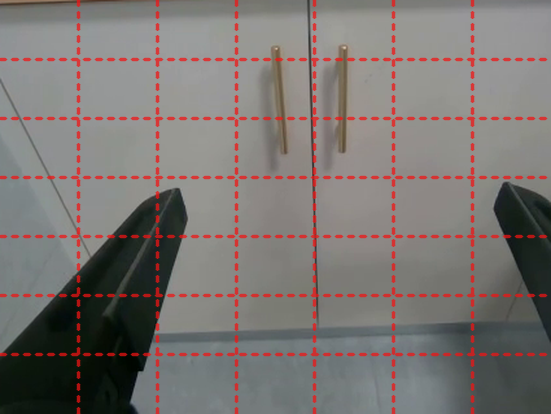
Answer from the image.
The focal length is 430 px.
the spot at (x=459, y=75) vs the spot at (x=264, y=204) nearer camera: The spot at (x=459, y=75)
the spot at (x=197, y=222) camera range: 28 inches
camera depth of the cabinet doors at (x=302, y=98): 22 inches
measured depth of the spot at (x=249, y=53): 21 inches
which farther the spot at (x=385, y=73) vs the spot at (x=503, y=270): The spot at (x=503, y=270)
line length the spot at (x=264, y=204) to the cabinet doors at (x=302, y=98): 8 inches
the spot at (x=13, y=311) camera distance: 25 inches
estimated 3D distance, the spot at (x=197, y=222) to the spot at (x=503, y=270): 23 inches
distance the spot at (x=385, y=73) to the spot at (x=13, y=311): 25 inches
